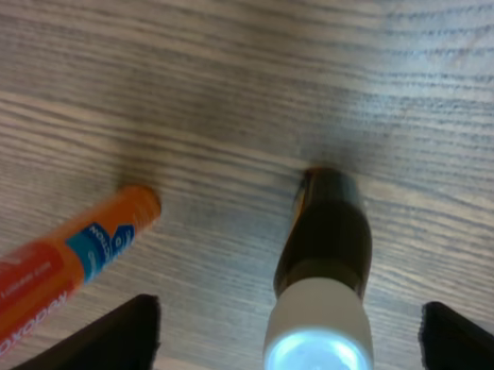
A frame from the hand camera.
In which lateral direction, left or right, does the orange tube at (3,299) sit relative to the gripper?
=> Left
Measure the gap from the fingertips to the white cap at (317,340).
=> 14 mm
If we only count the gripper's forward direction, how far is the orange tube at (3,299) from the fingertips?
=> 11 mm
